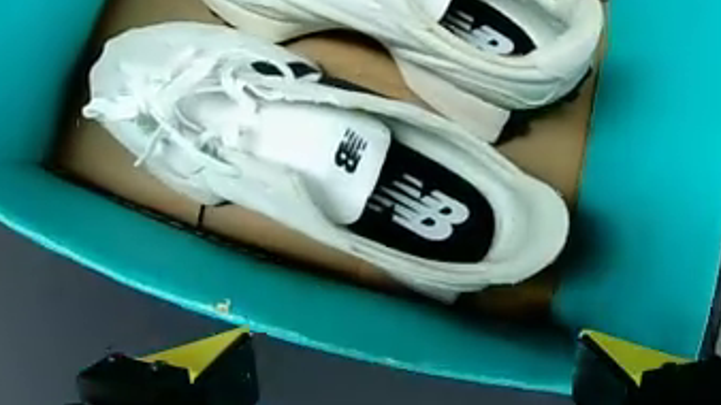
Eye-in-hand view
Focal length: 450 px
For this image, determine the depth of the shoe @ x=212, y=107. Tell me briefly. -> 204 millimeters from the camera.
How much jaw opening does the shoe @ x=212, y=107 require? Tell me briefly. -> Looks like 69 millimeters.
